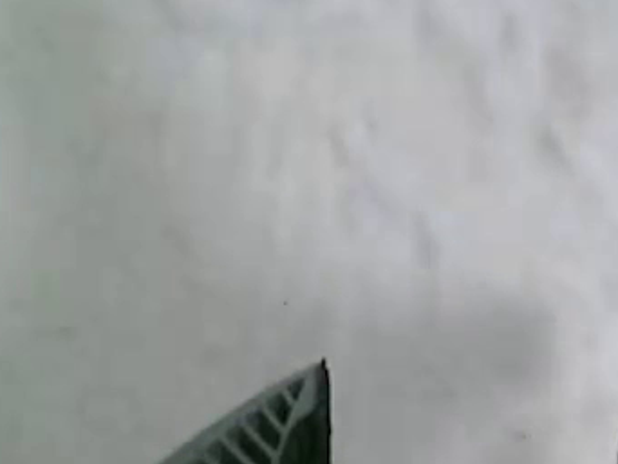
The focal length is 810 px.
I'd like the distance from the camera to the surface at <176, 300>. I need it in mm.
It's about 162 millimeters away.
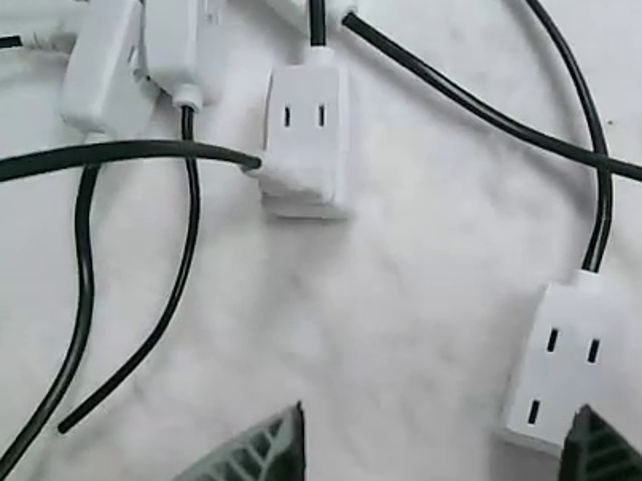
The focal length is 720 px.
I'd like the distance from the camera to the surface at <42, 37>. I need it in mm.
It's about 287 millimeters away.
